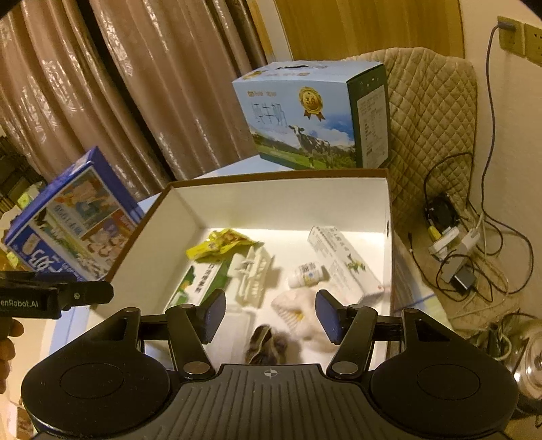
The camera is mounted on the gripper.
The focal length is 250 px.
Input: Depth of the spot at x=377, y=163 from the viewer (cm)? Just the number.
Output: 42.0
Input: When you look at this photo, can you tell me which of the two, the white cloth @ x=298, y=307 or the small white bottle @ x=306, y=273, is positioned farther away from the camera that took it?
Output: small white bottle
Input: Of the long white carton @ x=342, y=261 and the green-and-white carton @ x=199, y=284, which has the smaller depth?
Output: long white carton
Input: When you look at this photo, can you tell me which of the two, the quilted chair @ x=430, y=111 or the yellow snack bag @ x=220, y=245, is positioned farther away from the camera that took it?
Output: quilted chair
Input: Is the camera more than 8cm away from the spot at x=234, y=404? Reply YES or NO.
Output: NO
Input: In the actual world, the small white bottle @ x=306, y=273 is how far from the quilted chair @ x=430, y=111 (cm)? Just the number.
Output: 53.6
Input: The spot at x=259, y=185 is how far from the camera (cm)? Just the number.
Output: 35.0
